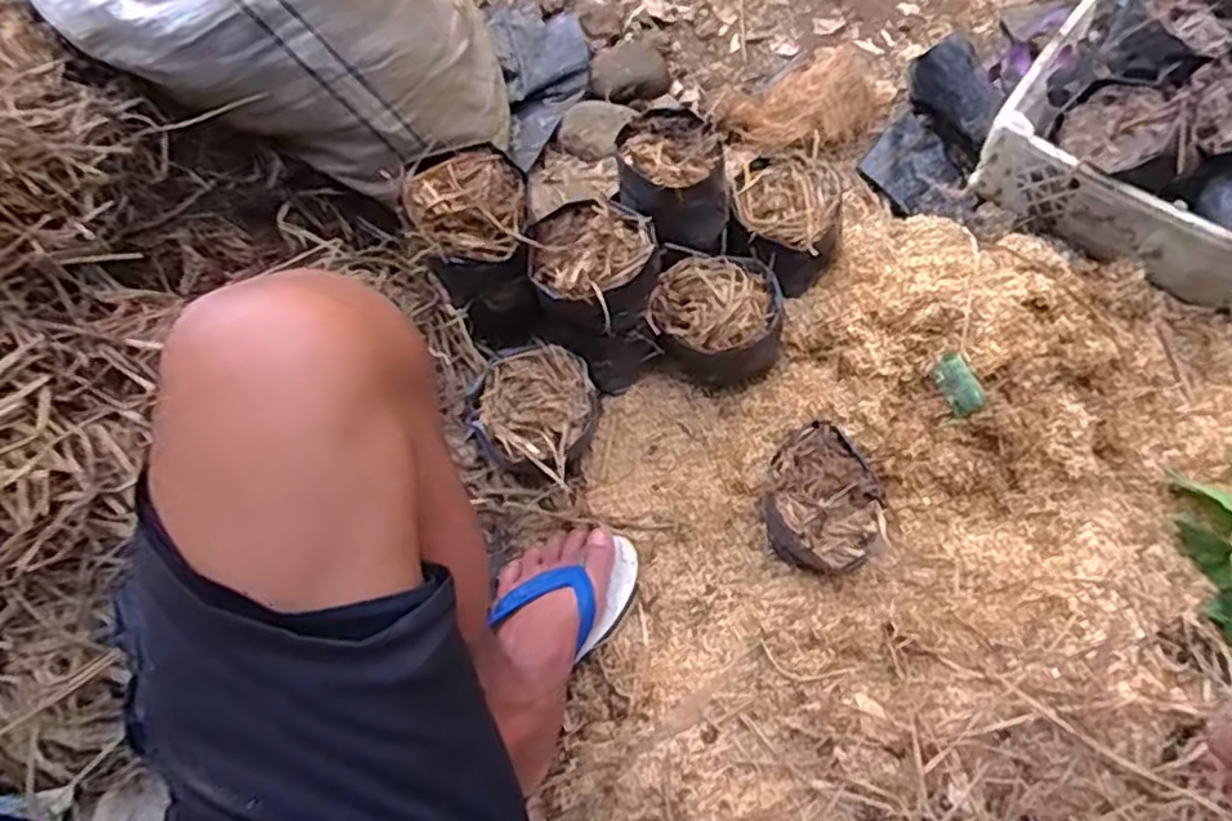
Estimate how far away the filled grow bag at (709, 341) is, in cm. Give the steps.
Opposite edges: (649, 318), (784, 318)
Real size ≈ 13.3 cm
Apparent size = 784 - 649 = 135 px
Focal length ≈ 790 px
Distance = focal length × real size / apparent size = 790 × 13.3 / 135 = 77.8 cm
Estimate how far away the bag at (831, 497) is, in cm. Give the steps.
Opposite edges: (823, 419), (823, 575)
Real size ≈ 14.2 cm
Apparent size = 575 - 419 = 156 px
Distance = focal length × real size / apparent size = 790 × 14.2 / 156 = 71.9 cm
